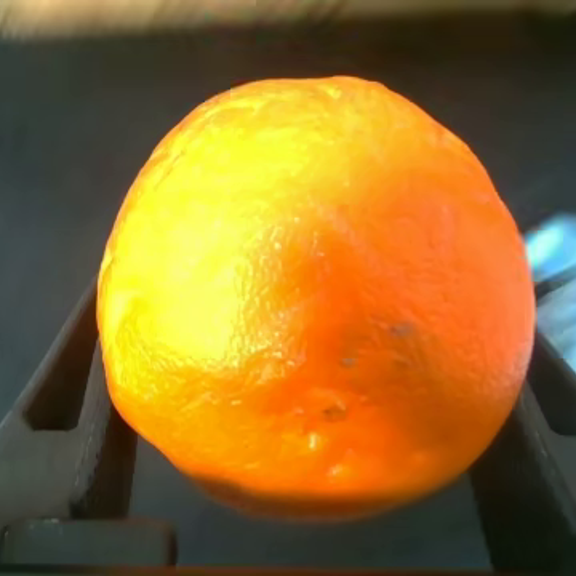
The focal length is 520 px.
* **the round orange fruit located at (x=316, y=293) width:** 6.2 cm
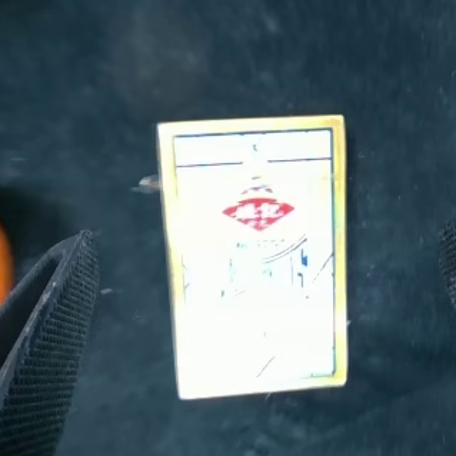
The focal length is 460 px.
* **the flat cream card box located at (x=255, y=258) width:** 6.1 cm
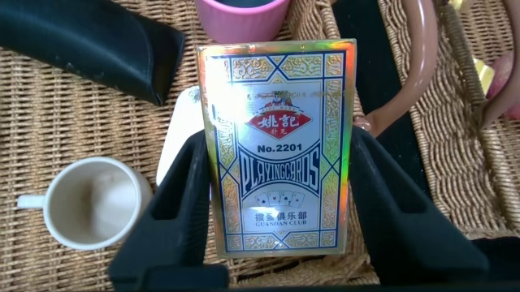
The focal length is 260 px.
* **the flat cream-green card box located at (x=276, y=81) width:** 5.9 cm
